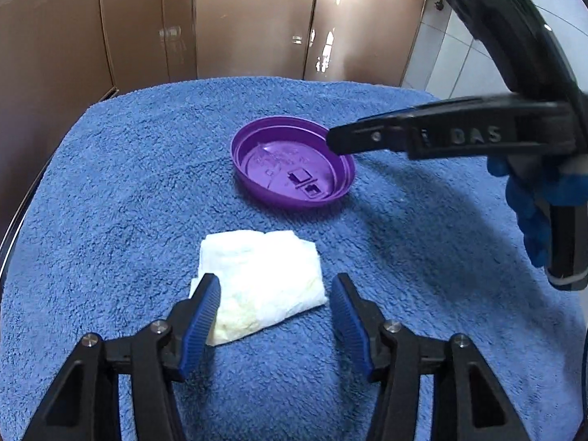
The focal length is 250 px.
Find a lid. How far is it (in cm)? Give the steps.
Position in the image: (291, 167)
Opposite edges: (231, 157), (355, 169)
Size in pixels = √((355 − 231)² + (169 − 157)²) = 125 px
Actual size ≈ 8.6 cm
Distance from the camera = focal length × actual size / size in pixels = 250 × 8.6 / 125 = 17.2 cm
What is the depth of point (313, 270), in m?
0.126
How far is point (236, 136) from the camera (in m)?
0.167
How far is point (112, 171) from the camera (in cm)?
17.1
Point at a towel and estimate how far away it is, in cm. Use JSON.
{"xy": [126, 190], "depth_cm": 16.0}
